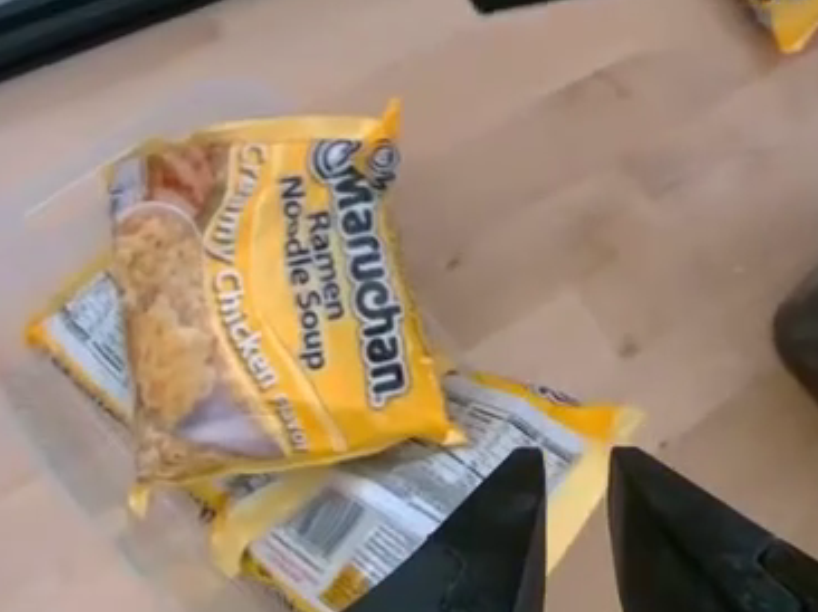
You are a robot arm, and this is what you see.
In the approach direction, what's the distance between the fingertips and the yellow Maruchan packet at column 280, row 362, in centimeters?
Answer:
Around 13.7 cm
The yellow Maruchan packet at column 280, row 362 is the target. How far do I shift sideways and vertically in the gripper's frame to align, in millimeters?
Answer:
Left: 92 mm, down: 30 mm
